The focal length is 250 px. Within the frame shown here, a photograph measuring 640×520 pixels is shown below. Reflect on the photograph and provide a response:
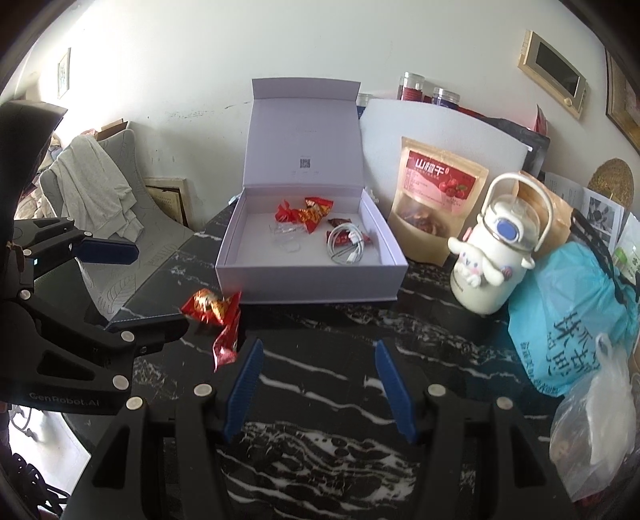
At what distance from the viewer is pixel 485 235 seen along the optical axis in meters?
0.248

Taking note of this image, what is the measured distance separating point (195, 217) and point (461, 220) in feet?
3.220

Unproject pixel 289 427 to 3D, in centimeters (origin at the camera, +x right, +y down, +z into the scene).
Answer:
(-2.6, 13.5, 19.1)

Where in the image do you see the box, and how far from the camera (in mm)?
(308,280), 276 mm

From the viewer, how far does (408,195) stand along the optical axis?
34.8 cm

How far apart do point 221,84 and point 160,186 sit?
54.9cm

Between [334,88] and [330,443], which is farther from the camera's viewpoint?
[334,88]

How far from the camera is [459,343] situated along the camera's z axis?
26.6cm

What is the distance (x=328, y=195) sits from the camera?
1.431 ft

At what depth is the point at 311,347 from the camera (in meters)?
0.256

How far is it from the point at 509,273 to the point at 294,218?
335 mm

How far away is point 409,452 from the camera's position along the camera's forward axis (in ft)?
0.571

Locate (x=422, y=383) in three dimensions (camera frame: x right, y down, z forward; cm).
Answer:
(3.8, 3.9, 7.9)

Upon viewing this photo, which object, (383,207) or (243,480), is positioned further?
(383,207)

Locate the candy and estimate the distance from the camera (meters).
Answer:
[212, 308], 0.239 meters

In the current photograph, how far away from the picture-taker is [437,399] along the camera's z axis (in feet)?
0.226

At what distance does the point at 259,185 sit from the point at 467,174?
1.117 feet

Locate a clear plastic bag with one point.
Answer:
(595, 420)

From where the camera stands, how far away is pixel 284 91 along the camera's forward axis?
15.96 inches
